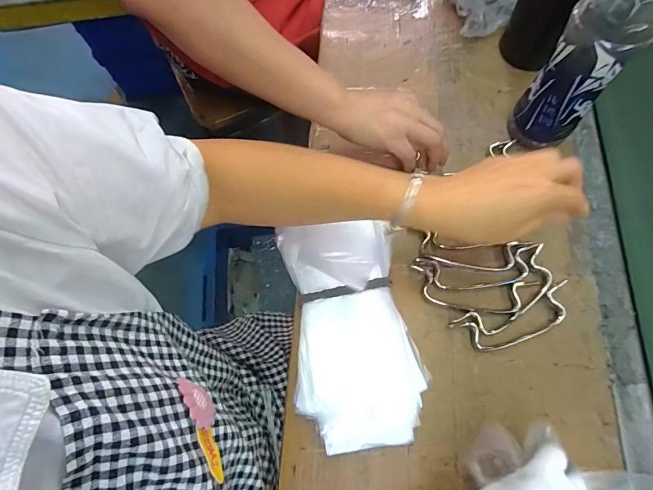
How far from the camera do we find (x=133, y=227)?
10.46 inches

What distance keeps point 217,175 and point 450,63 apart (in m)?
0.371

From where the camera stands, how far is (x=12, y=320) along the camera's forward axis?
0.190 metres

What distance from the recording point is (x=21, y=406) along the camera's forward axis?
0.169 m

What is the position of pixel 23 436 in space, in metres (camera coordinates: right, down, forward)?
(-0.131, 0.083, 0.170)

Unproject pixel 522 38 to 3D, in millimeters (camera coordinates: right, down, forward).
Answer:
(244, -256, 484)

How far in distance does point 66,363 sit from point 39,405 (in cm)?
3.4

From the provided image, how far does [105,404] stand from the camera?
206 millimetres

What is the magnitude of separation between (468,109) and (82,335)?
0.475 meters

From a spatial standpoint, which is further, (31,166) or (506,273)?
(506,273)

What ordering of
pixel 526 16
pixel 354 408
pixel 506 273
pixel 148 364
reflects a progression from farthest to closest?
1. pixel 526 16
2. pixel 506 273
3. pixel 354 408
4. pixel 148 364

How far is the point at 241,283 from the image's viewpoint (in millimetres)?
1004

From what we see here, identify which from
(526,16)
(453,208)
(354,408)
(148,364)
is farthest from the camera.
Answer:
(526,16)

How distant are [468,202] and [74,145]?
0.279 metres

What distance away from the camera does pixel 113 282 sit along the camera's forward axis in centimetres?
25.5

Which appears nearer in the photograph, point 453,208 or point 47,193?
point 47,193

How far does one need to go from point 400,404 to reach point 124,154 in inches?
12.41

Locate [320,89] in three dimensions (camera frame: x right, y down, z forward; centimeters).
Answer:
(-0.6, -15.2, 38.3)

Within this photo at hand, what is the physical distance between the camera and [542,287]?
1.331 ft

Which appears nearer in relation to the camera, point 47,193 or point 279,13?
point 47,193

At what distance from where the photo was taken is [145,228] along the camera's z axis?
27.3cm

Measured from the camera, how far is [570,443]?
0.363m

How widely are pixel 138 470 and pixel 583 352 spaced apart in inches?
15.82
